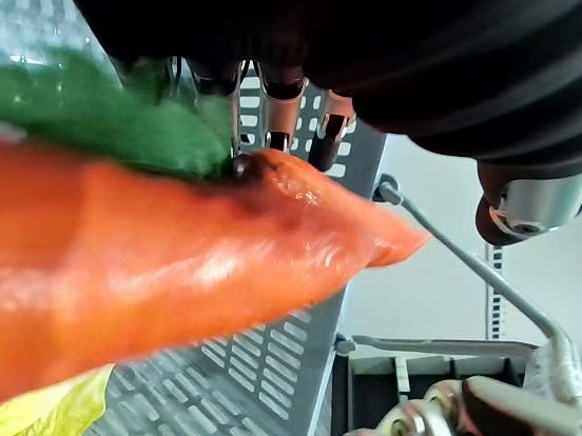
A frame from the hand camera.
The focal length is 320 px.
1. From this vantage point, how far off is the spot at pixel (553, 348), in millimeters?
129 millimeters
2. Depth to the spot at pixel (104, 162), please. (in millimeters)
73 millimeters
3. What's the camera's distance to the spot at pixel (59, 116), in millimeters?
82 millimeters
